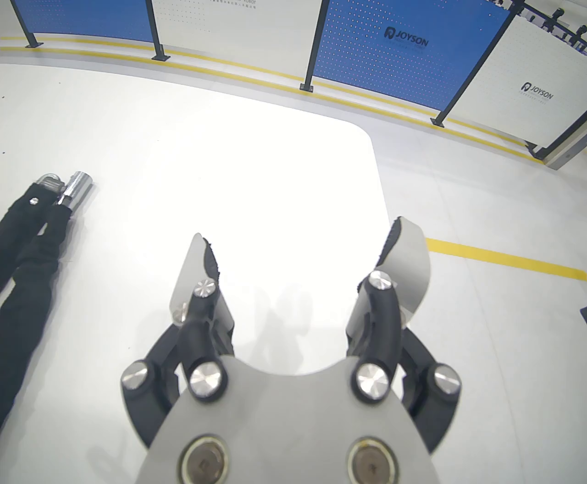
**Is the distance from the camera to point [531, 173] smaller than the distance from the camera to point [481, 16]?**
no

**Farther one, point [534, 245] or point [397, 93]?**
point [397, 93]

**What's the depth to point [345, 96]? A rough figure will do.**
2.2m

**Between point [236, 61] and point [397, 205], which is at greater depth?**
point [236, 61]

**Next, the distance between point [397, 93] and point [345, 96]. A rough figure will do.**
0.5m

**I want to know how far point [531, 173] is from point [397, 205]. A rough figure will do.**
1.8m

